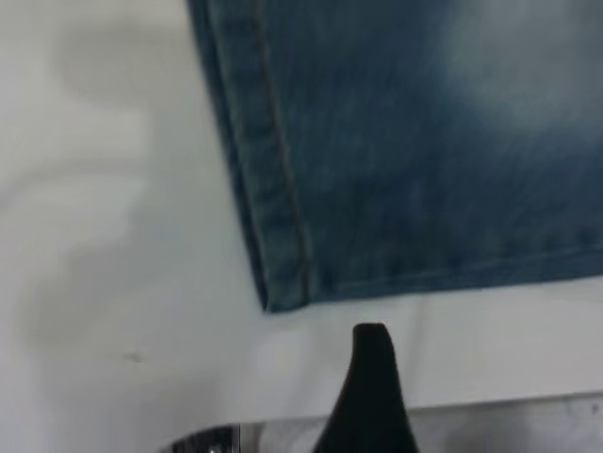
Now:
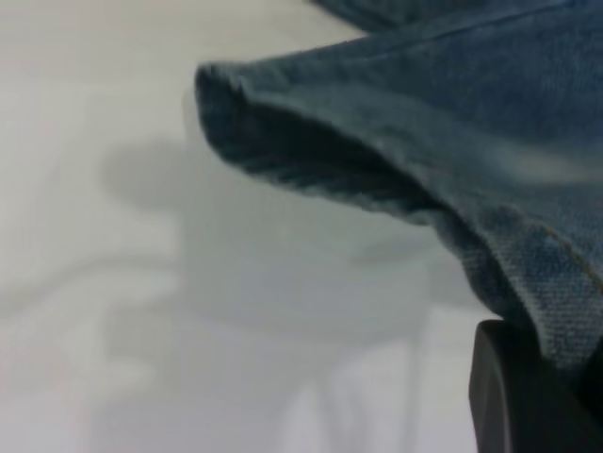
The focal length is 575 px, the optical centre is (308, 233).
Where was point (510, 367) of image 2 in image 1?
on the gripper
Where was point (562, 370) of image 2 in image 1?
on the gripper
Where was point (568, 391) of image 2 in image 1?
on the gripper
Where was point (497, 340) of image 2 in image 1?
on the gripper
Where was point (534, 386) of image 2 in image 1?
on the gripper
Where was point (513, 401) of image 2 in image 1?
on the gripper
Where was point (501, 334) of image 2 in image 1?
on the gripper
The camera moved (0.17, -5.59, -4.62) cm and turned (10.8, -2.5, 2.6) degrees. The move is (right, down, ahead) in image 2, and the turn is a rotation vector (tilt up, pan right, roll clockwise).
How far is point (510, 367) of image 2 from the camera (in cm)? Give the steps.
Match in image 1: it moves with the camera, so can't triangulate
Estimated depth ≈ 10.5 cm
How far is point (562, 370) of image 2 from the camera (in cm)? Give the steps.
Match in image 1: it moves with the camera, so can't triangulate
Estimated depth ≈ 10.4 cm
